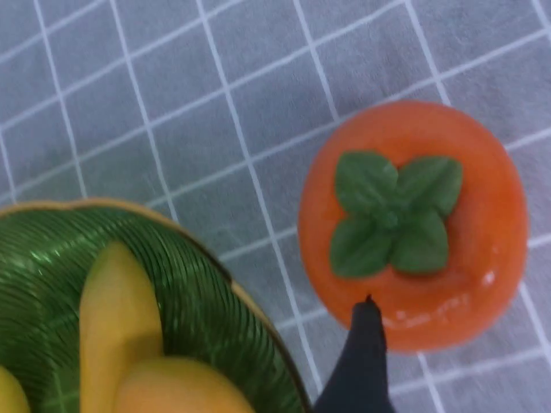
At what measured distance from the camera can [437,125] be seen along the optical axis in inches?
7.29

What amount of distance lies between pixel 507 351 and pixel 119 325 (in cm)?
16.7

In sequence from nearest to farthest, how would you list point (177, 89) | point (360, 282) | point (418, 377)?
point (360, 282) < point (418, 377) < point (177, 89)

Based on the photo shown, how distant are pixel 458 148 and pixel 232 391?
12.4 centimetres

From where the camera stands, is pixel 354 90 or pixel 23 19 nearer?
pixel 354 90

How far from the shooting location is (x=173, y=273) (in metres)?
0.260

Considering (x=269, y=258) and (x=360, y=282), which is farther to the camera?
(x=269, y=258)

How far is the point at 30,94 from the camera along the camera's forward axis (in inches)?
13.26

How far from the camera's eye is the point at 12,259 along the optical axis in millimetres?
285

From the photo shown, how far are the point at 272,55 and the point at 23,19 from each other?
0.177 meters

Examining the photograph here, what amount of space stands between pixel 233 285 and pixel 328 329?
2.12 inches

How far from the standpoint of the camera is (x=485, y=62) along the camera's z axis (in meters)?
0.234

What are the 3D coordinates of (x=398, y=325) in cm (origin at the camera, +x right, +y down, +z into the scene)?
(4.3, 4.2, 18.0)

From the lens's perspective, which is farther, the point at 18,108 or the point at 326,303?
the point at 18,108

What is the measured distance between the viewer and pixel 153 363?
0.204m

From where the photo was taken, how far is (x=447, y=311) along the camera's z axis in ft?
0.578

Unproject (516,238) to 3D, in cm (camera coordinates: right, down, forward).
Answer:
(8.3, 1.1, 17.5)

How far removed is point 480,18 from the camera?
0.237 metres

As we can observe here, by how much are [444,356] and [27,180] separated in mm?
263

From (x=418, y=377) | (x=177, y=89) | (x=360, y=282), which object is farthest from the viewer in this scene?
(x=177, y=89)

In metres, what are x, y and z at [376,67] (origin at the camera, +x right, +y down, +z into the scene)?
(0.049, -0.068, 0.253)

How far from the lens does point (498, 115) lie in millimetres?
228
